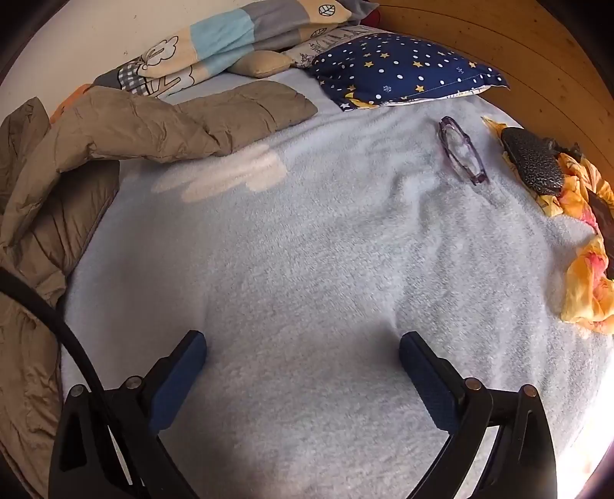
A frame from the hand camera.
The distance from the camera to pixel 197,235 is 14 centimeters.
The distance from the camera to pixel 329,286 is 13 centimeters.
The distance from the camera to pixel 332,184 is 17 centimeters.
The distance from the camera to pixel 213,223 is 14 centimeters.
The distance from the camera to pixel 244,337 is 11 centimeters.
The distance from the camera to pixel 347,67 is 28 centimeters.
